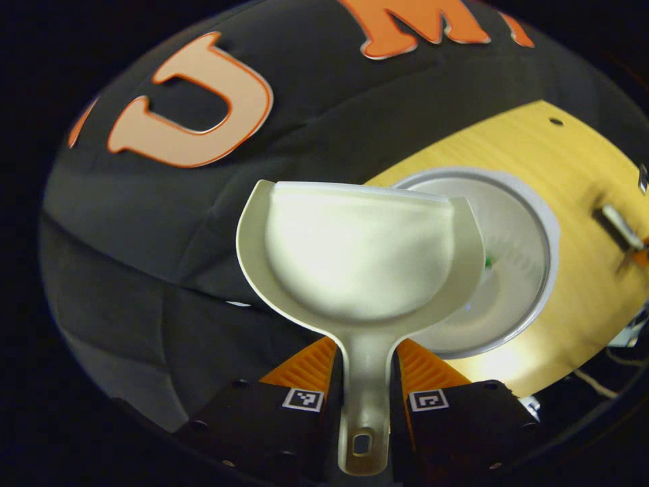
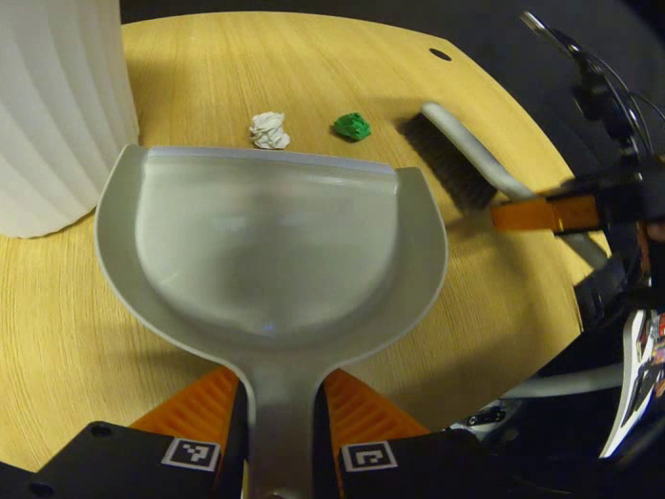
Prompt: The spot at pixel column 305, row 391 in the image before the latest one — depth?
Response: The spot at pixel column 305, row 391 in the image before the latest one sits 2.7 in from the camera.

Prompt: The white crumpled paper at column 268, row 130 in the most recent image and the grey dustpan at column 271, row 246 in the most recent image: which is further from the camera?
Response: Between the white crumpled paper at column 268, row 130 in the most recent image and the grey dustpan at column 271, row 246 in the most recent image, the object deeper in the scene is the white crumpled paper.

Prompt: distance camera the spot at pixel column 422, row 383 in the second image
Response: The distance from the camera to the spot at pixel column 422, row 383 in the second image is 10.1 in.

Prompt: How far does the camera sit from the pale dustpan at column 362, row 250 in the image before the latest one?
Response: The camera sees the pale dustpan at column 362, row 250 in the image before the latest one at a depth of 6.1 in.

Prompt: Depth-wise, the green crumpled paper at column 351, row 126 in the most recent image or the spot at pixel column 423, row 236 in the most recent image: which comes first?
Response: When the green crumpled paper at column 351, row 126 in the most recent image and the spot at pixel column 423, row 236 in the most recent image are compared by distance to the camera, the closer is the spot at pixel column 423, row 236 in the most recent image.

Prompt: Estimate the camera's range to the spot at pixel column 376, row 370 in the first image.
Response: From the look of it, the spot at pixel column 376, row 370 in the first image is 3.8 in from the camera.

